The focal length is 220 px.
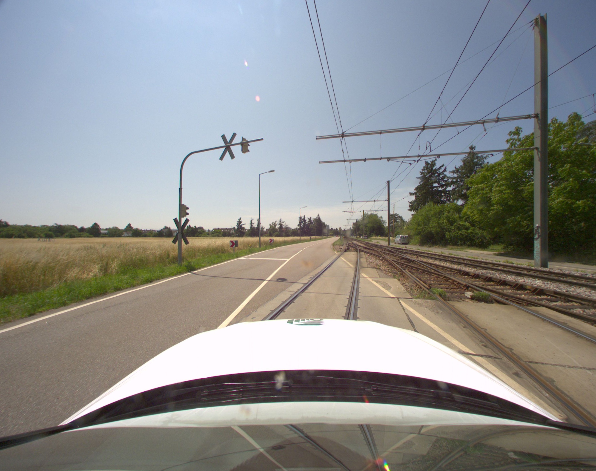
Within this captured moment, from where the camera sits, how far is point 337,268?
10.5 meters

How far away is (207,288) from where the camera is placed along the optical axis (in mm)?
6666

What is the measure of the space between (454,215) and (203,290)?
33402 mm

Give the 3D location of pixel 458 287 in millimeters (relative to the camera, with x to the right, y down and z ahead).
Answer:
(5138, 1714, 7325)

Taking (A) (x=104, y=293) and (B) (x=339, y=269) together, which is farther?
(B) (x=339, y=269)

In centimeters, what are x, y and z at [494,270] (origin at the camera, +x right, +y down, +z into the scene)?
(899, 168, 1043)

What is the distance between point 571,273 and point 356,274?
29.8ft

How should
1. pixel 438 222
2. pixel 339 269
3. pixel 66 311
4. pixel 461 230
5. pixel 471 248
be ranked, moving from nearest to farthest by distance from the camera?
pixel 66 311
pixel 339 269
pixel 471 248
pixel 461 230
pixel 438 222

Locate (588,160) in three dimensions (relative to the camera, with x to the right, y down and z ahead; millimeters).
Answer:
(20150, -5099, 15706)

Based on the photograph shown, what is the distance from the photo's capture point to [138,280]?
7162 millimetres

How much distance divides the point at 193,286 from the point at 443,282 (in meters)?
8.73

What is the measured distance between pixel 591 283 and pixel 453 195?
1962 inches

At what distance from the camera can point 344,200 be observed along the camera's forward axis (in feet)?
127

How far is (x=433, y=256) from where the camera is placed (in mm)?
17952

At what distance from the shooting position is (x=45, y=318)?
13.9 feet

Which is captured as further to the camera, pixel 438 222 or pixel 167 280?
pixel 438 222

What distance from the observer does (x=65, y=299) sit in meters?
5.15

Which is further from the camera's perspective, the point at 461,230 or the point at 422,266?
the point at 461,230

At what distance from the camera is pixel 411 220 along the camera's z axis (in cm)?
3836

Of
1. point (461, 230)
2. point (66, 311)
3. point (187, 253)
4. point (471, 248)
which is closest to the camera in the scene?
point (66, 311)

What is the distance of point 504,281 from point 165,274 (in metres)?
12.0

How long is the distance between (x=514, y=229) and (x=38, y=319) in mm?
27127

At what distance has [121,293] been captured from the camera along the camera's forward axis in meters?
6.11
